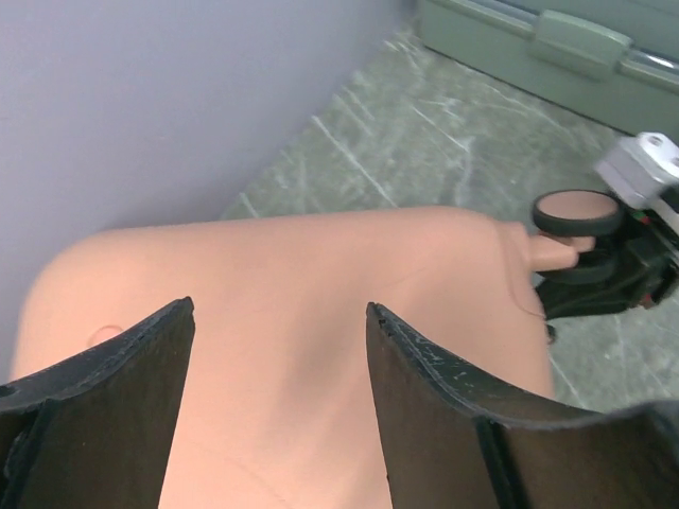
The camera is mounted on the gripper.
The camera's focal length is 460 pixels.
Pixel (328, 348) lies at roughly 29.2 cm from the camera.
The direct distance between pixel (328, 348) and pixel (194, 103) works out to 31.4 cm.
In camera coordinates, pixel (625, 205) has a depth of 32.3 cm.
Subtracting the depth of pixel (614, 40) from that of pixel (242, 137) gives 8.4 cm.
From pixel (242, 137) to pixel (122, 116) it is 17.0 cm.
